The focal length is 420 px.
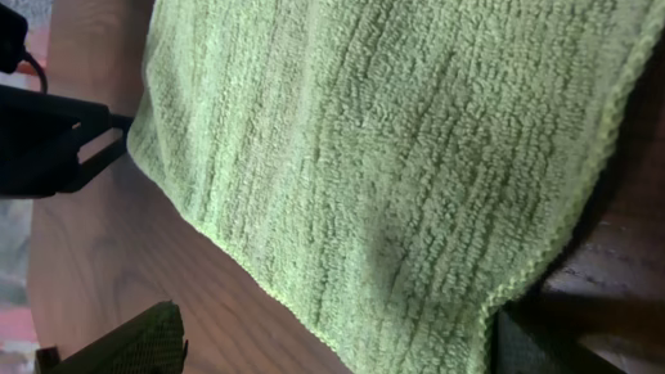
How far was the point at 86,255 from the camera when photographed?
400 millimetres

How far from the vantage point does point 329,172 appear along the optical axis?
12.8 centimetres

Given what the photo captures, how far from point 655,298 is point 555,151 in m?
0.032

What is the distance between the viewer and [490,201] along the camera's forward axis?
0.304ft

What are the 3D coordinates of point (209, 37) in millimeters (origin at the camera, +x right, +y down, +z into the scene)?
(-59, -71, 197)

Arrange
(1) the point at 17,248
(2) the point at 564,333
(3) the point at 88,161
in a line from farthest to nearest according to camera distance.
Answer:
1. (1) the point at 17,248
2. (3) the point at 88,161
3. (2) the point at 564,333

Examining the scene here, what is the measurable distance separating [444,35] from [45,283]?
26.60 inches

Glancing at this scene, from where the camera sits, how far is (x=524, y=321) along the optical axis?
8.2 centimetres

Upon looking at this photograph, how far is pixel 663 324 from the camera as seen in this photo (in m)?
0.072

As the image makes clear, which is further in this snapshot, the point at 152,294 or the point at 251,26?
the point at 152,294

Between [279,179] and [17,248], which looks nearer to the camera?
[279,179]

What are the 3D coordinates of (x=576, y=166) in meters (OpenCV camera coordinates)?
(0.049, -0.004, 0.082)

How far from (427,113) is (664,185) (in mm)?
51

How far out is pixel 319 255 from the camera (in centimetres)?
13.2

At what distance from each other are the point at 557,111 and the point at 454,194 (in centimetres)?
2.8

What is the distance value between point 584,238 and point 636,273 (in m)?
0.010

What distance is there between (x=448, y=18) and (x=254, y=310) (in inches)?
5.15

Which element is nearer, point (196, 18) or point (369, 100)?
point (369, 100)

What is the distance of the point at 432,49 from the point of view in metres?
0.105

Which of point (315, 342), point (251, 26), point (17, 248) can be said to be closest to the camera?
point (315, 342)

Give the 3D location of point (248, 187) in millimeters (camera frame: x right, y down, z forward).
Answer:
(-34, 0, 170)

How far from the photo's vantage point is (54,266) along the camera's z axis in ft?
1.751

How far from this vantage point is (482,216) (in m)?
0.094
